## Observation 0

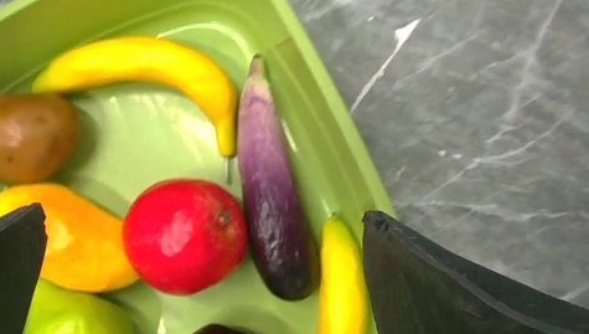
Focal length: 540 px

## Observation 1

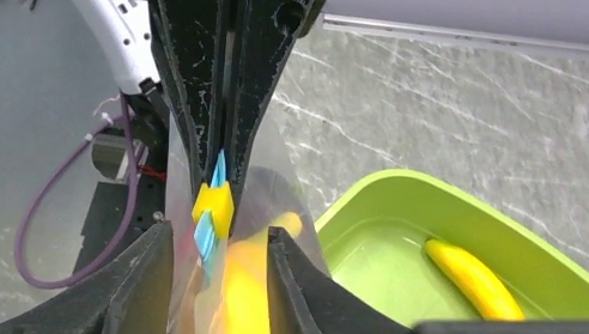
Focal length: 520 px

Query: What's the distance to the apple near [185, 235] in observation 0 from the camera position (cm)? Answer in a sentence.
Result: The camera sees the apple near [185, 235] in observation 0 at a depth of 32.1 cm.
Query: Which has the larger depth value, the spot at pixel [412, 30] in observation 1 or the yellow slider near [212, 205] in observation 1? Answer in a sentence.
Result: When the spot at pixel [412, 30] in observation 1 and the yellow slider near [212, 205] in observation 1 are compared by camera distance, the farther is the spot at pixel [412, 30] in observation 1.
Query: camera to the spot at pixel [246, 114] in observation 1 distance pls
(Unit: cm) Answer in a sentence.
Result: The scene depth at the spot at pixel [246, 114] in observation 1 is 15.4 cm.
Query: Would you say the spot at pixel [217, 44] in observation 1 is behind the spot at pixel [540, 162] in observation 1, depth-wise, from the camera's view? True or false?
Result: false
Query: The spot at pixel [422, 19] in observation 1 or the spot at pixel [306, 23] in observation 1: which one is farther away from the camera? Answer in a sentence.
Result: Out of the spot at pixel [422, 19] in observation 1 and the spot at pixel [306, 23] in observation 1, the one further from the camera is the spot at pixel [422, 19] in observation 1.
